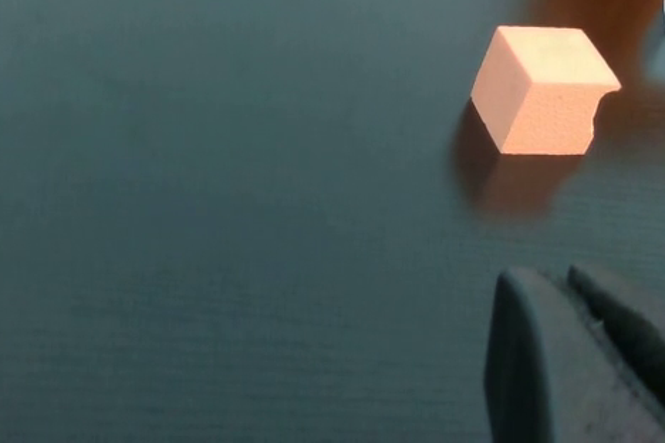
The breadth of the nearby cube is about 5.6 centimetres.
